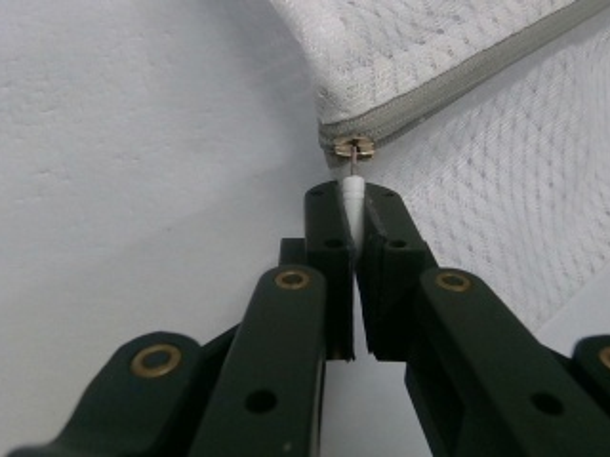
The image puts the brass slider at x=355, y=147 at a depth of 99 millimetres.
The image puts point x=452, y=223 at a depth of 136 millimetres.
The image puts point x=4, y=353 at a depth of 98 millimetres.
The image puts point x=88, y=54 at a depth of 121 millimetres.
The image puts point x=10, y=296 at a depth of 101 millimetres.
